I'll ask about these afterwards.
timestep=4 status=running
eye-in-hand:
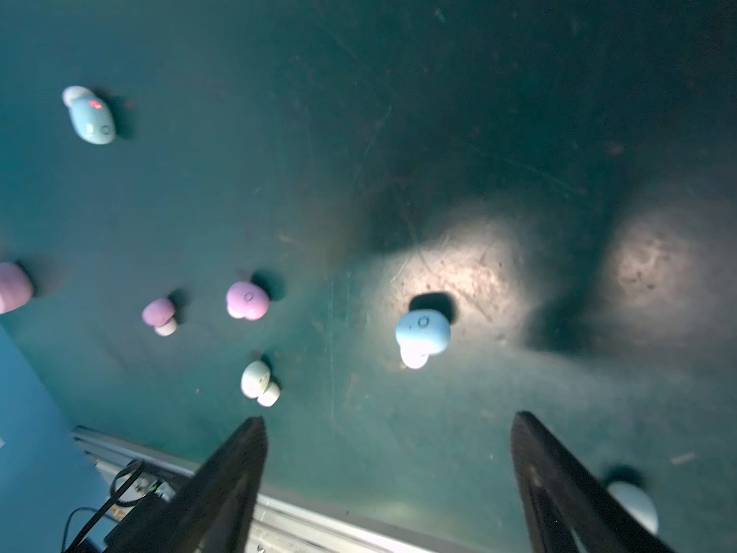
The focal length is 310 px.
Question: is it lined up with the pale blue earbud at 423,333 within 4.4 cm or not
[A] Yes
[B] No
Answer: [A] Yes

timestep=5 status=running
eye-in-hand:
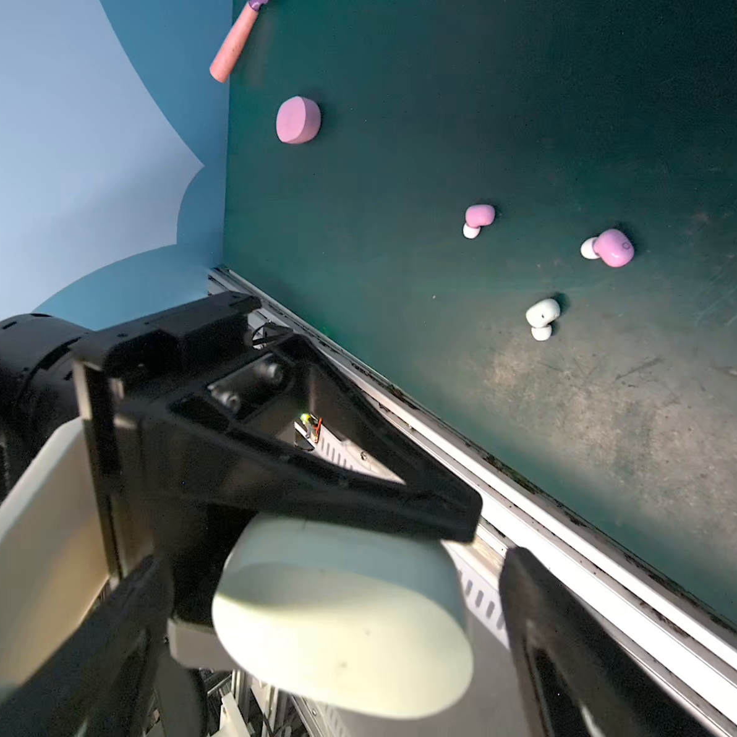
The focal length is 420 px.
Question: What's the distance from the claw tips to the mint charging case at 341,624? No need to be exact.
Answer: 1 cm.

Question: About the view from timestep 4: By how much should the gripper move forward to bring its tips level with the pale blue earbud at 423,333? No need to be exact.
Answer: 3 cm.

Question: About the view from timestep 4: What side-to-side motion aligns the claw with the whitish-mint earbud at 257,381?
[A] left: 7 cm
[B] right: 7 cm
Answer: [A] left: 7 cm

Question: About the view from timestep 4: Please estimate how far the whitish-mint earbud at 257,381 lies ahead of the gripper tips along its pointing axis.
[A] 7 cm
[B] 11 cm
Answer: [A] 7 cm

